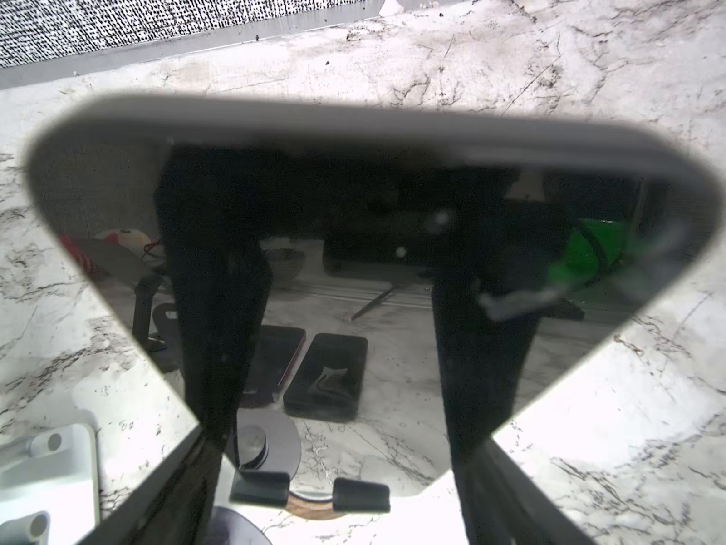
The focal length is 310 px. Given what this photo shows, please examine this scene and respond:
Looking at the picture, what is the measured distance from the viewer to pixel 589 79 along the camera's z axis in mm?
260

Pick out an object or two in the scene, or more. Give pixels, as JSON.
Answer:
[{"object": "phone", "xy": [350, 227]}]

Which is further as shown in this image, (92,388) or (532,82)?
(532,82)

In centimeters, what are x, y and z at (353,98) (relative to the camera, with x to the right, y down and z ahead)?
(-0.9, -13.5, 25.0)

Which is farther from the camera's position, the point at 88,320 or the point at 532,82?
the point at 532,82

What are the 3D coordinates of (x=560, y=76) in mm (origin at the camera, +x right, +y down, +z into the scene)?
(159, -148, 259)

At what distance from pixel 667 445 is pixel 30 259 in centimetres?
46.2

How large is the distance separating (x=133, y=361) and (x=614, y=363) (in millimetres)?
329

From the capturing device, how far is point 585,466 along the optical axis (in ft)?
0.676

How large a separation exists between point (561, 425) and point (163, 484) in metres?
0.228

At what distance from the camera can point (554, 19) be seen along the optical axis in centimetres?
27.0

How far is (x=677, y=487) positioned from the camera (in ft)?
0.678

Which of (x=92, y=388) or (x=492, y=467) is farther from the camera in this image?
(x=92, y=388)

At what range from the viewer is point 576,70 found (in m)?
0.261

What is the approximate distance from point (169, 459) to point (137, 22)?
0.347 meters

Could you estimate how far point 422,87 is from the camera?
0.254 m

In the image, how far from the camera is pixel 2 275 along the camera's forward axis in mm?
212

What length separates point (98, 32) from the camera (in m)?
0.249
